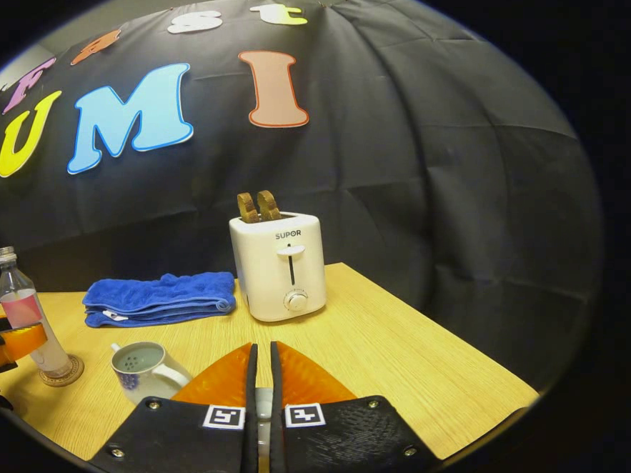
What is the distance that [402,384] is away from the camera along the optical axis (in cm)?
17.0

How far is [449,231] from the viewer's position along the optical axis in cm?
46.7

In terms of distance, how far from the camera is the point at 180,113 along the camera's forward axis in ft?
1.29

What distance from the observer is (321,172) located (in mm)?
561

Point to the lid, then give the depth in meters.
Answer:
[264, 402], 0.070 meters

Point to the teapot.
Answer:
[146, 369]

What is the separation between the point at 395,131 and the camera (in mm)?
511

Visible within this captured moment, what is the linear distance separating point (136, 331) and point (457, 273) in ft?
2.15

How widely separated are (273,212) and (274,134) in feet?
0.88

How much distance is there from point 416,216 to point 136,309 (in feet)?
2.07

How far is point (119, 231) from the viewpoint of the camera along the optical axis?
14.88 inches

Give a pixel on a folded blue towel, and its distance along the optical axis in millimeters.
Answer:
(160,298), 316 millimeters

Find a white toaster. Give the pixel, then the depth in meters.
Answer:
(281, 266), 0.300 meters

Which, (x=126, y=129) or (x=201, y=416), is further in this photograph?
(x=126, y=129)

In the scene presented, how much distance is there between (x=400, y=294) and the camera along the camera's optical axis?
577 mm

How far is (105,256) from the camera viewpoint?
0.37 m

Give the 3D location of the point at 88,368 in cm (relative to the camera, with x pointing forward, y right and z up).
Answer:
(13.0, -27.3, -19.5)

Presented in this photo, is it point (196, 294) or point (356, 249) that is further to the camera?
point (356, 249)

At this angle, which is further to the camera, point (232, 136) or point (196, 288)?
point (232, 136)

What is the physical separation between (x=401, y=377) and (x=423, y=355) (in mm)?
47

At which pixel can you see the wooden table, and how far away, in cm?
(411, 356), 21.1 cm

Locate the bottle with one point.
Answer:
(25, 312)

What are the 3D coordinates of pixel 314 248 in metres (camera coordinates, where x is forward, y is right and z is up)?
(0.318, -0.002, -0.018)
